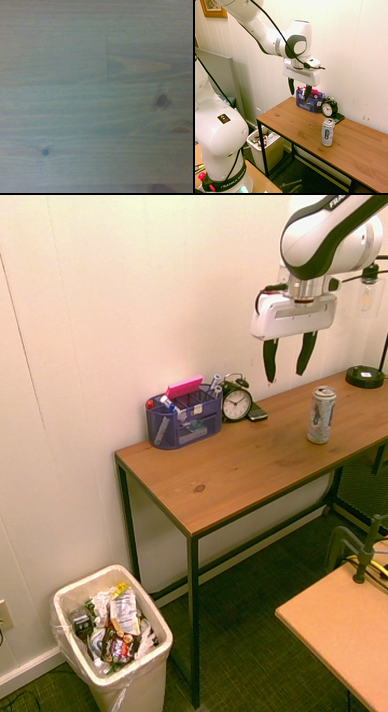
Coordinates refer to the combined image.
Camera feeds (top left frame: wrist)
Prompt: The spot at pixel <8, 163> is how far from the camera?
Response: ~36.6 cm

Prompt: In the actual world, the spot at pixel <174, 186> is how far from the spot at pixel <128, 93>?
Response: ~9.0 cm

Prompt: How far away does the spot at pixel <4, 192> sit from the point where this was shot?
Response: ~36.4 cm

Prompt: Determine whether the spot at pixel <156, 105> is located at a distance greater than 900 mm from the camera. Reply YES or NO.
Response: NO

